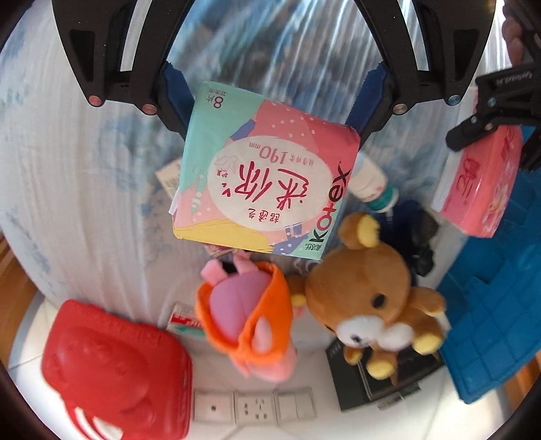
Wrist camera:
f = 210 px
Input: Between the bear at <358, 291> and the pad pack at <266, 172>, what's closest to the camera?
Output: The pad pack
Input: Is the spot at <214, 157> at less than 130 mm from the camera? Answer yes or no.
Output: Yes
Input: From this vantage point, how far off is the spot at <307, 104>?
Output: About 159 mm
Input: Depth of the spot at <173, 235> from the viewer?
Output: About 207 mm
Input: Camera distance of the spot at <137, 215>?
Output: About 190 mm
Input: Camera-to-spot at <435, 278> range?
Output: About 324 mm
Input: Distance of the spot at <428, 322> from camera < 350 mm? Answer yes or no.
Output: Yes
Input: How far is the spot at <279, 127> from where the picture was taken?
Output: About 84 mm
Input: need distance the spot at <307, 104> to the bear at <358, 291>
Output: About 169 mm
